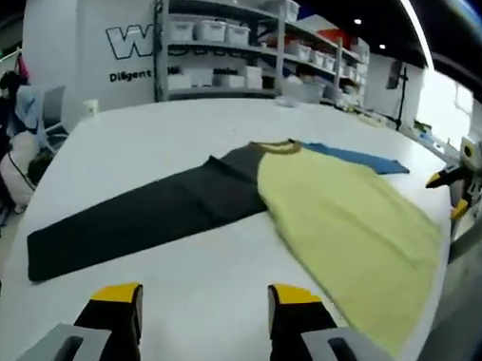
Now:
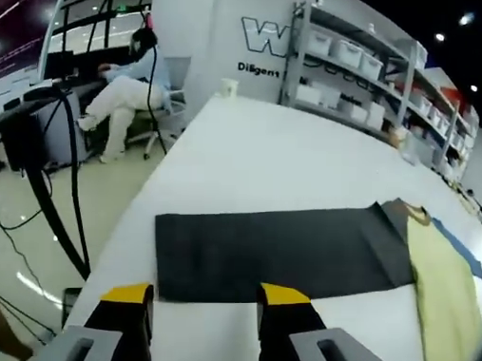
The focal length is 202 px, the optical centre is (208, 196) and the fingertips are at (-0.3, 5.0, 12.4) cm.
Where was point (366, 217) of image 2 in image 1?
[198, 173]
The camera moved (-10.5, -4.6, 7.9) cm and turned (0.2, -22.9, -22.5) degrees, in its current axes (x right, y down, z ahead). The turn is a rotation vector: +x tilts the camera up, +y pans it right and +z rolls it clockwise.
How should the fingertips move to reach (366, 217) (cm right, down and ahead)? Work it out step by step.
In image 1: (198, 173)
Lens distortion: too large to triangulate
Estimated depth ~ 23.6 cm
Right of the camera ~ 24.0 cm
Down from the camera ~ 3.2 cm
Offset = (right, down, depth) - fingertips = (24.0, 3.2, 23.6) - (-0.3, 5.0, 12.4) = (24.3, -1.8, 11.2) cm
If I closed now, would that point be between the fingertips? no
